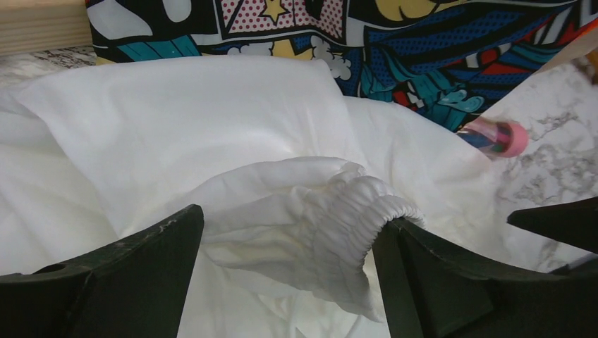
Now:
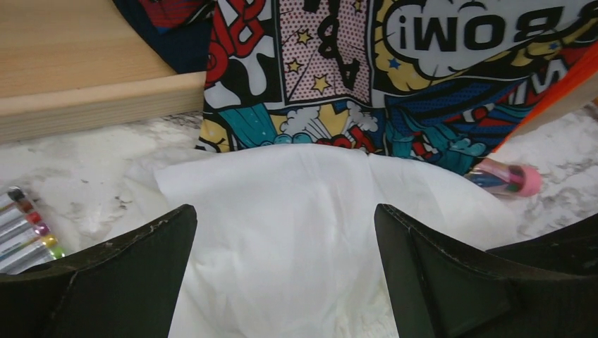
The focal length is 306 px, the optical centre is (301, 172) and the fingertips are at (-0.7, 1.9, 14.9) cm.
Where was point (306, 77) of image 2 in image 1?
out of view
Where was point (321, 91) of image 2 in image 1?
[274, 19]
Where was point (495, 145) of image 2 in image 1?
[496, 99]
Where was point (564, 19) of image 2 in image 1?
out of view
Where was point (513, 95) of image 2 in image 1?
[543, 30]
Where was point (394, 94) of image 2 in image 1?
[378, 26]
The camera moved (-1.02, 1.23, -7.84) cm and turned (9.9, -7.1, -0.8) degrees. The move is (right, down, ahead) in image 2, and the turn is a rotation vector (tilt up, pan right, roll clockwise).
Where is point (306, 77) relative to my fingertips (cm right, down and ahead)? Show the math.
Same point in image 1: out of view, so can't triangulate
Depth ≈ 30.1 cm
Right of the camera = (x - centre x) * depth / focal length = (306 - 301) * 30.1 / 306 = 0.5 cm
Down from the camera = (y - centre y) * depth / focal length = (77 - 172) * 30.1 / 306 = -9.3 cm
Offset = (right, down, depth) - fingertips = (0.5, -9.3, 30.1) - (-0.7, 1.9, 14.9) = (1.2, -11.2, 15.2) cm
Between the fingers? no
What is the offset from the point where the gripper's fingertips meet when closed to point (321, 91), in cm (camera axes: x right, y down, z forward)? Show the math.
Same point in image 1: (274, 19)
Lens distortion: small, but the point shifts too little to triangulate reliably
Depth ≈ 30.9 cm
Right of the camera = (x - centre x) * depth / focal length = (321 - 301) * 30.9 / 306 = 2.0 cm
Down from the camera = (y - centre y) * depth / focal length = (91 - 172) * 30.9 / 306 = -8.2 cm
Offset = (right, down, depth) - fingertips = (2.0, -8.2, 30.9) - (-0.7, 1.9, 14.9) = (2.7, -10.1, 16.0) cm
Between the fingers? no
